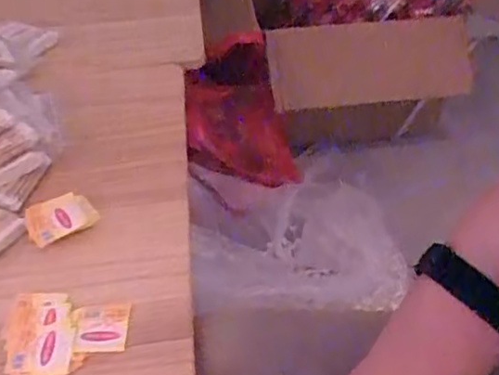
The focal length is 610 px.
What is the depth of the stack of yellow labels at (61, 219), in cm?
56.7
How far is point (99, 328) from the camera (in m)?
0.490
